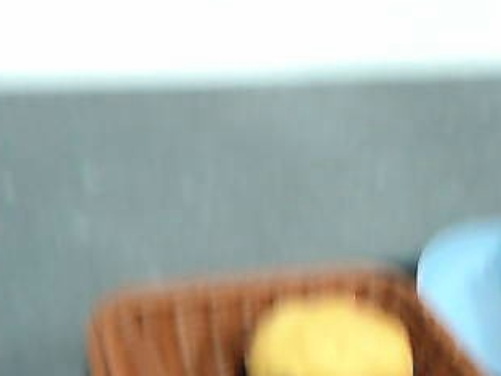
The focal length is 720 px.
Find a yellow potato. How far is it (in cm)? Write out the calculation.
Location: (327, 357)
Edge pixels: (251, 343), (411, 375)
Apparent size = sqrt((411 - 251)^2 + (375 - 343)^2) = 163 px
Actual size ≈ 8.7 cm
Depth = focal length * actual size / apparent size = 720 * 8.7 / 163 = 38.4 cm
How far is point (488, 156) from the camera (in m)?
0.721
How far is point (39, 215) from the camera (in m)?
0.558
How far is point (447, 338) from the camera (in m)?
0.392
